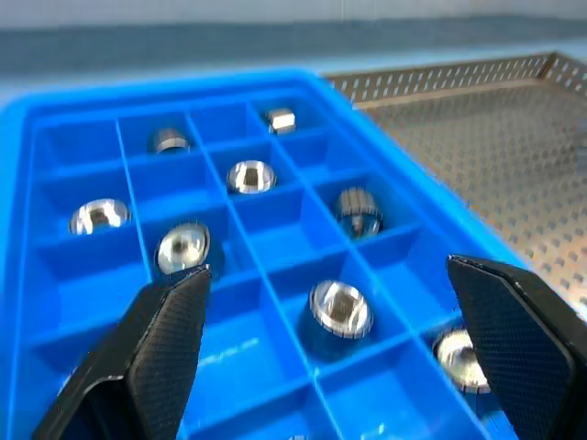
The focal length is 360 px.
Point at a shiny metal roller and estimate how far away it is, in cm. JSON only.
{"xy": [249, 176], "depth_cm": 24.8}
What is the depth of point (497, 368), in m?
0.08
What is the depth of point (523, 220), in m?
0.31
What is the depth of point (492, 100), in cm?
47.5
